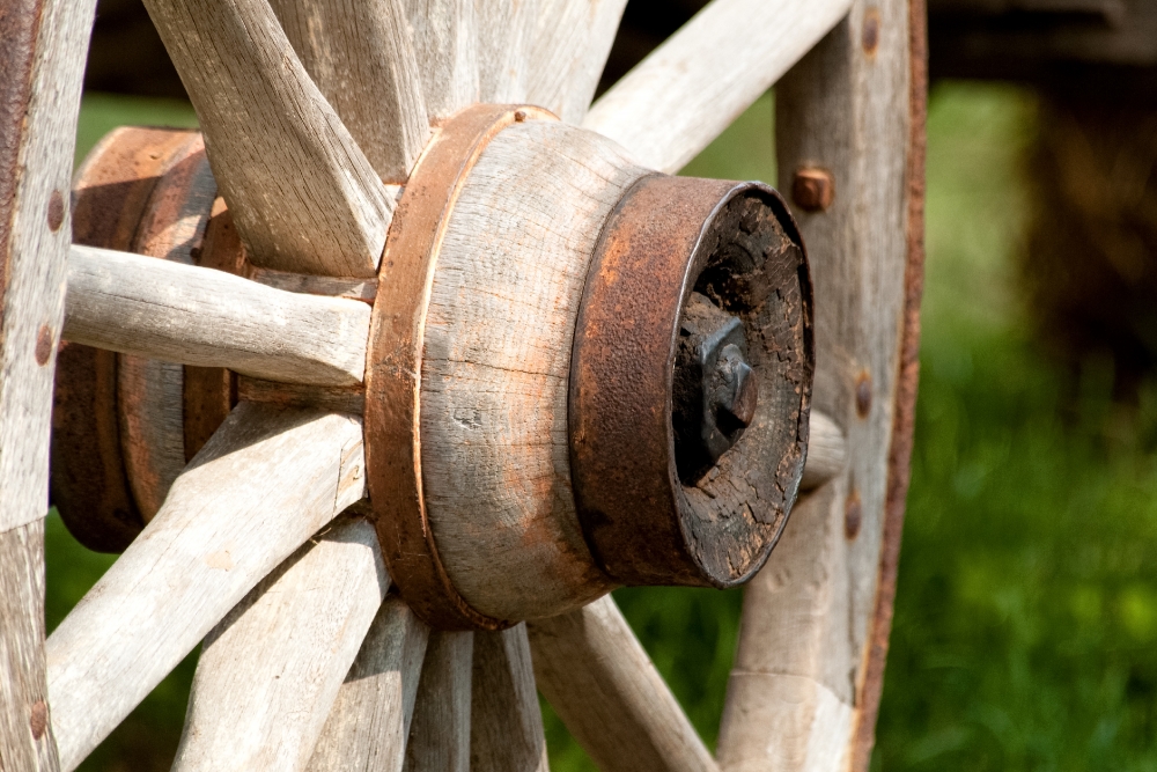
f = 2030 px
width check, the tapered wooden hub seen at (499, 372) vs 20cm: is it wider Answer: Yes
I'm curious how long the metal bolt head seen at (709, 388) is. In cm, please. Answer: 8.6cm
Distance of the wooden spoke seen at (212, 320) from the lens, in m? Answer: 0.890m
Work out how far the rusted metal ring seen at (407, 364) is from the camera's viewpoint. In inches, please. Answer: 37.0in
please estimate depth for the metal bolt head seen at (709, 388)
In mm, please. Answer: 987mm
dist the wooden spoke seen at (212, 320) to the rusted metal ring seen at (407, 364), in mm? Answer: 97mm
